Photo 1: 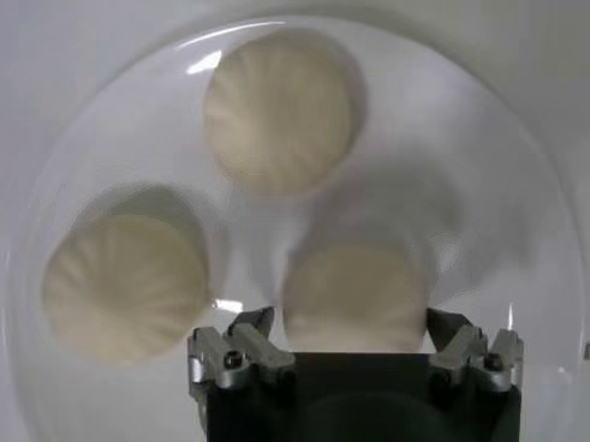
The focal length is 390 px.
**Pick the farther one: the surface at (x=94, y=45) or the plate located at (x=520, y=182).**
surface at (x=94, y=45)

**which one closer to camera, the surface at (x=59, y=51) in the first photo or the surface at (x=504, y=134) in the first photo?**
surface at (x=504, y=134) in the first photo

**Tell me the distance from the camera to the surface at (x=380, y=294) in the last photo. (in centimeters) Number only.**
22.8

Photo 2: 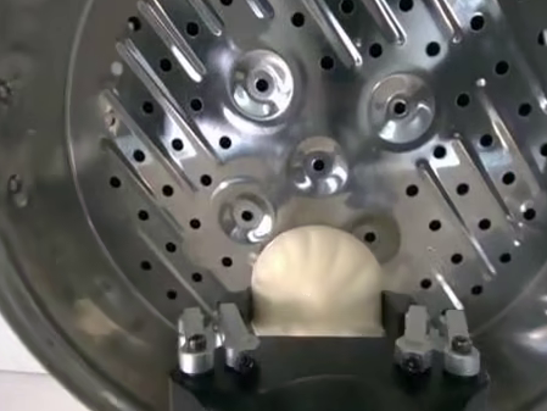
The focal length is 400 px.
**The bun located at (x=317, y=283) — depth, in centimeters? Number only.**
22.6

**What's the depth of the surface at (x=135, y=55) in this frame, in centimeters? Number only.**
21.1

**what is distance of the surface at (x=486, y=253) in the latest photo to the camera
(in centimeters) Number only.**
22.0

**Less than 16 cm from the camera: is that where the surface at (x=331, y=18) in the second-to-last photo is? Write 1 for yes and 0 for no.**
0

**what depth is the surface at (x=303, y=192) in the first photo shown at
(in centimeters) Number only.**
23.2

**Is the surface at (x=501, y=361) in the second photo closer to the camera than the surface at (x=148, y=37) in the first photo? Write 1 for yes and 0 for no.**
1

